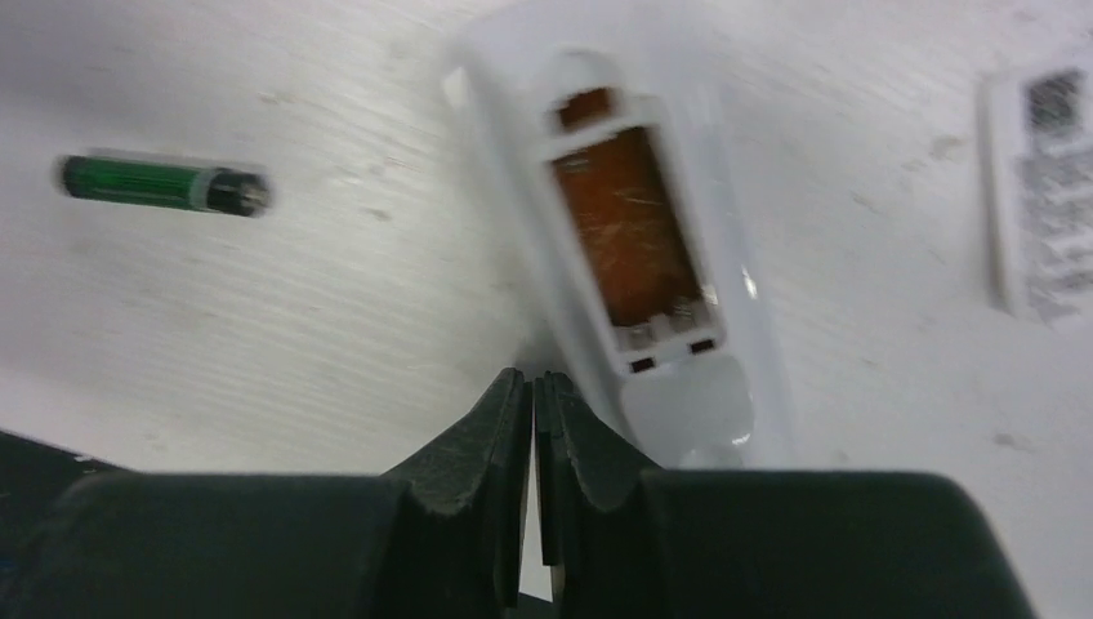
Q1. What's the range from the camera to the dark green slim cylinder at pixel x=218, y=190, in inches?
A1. 4.9 in.

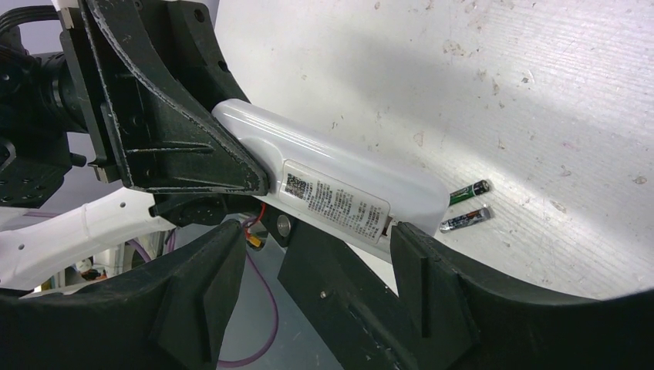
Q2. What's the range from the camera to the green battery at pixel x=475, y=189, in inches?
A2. 10.4 in.

